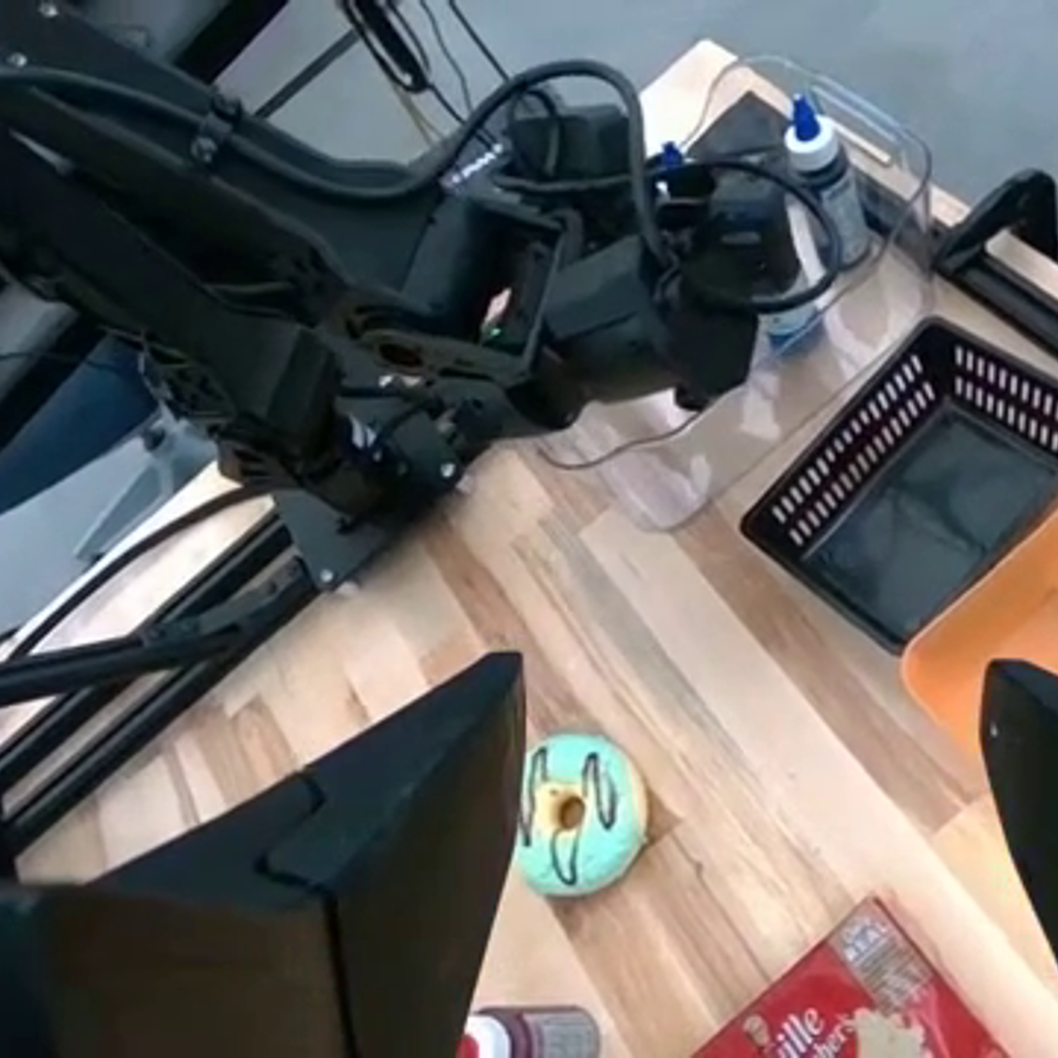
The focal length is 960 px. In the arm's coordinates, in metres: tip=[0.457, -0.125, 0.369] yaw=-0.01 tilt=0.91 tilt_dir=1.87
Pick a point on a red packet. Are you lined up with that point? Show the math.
Red packet: at (859, 1003)
Going straight down, the gripper lands at: (1012, 954)
Gap right in the image ≈ -0.067 m
Gap up in the image ≈ -0.019 m
Image right, in the arm's axes = (cos(yaw), sin(yaw)) = (cos(-0.01), sin(-0.01)) = (1.000, -0.010)
Image up, in the arm's axes = (-sin(yaw), cos(yaw)) = (0.010, 1.000)
Move = gap right × image right + gap up × image up = -0.067 × (1.000, -0.010) + (-0.019) × (0.010, 1.000) = (-0.067, -0.018) m
Target = tip + move = (0.457, -0.125) + (-0.067, -0.018) = (0.390, -0.143) m
Distance to move = √((-0.067)² + (-0.018)²) = 0.069 m
Lined up (within 0.02 m)? 0.069 ≥ 0.02, so no
